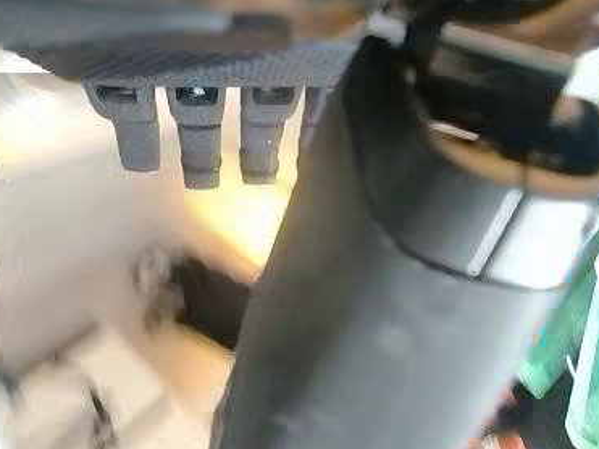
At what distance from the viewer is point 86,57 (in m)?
0.08

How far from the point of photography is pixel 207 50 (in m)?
0.07

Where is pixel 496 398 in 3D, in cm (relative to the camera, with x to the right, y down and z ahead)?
(2.5, 2.2, 6.5)

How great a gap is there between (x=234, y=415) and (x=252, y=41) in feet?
0.19

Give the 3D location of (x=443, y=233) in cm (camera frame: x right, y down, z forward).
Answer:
(1.4, 0.1, 4.9)

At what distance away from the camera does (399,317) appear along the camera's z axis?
0.05m

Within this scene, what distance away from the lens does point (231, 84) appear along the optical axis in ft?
0.32

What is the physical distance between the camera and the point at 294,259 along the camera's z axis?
0.06 m

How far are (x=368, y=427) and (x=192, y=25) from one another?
5.7 cm

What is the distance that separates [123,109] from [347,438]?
0.327ft

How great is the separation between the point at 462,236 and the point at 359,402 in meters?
0.03

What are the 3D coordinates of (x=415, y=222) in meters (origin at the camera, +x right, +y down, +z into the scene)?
(0.011, 0.000, 0.049)

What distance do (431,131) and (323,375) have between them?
3.2 centimetres

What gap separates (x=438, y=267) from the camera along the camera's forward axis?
0.166 feet

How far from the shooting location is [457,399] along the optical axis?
6.1cm

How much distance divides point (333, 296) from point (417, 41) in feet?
0.10

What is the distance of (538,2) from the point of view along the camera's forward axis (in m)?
0.06

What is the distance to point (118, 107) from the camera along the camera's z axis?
12.5 cm
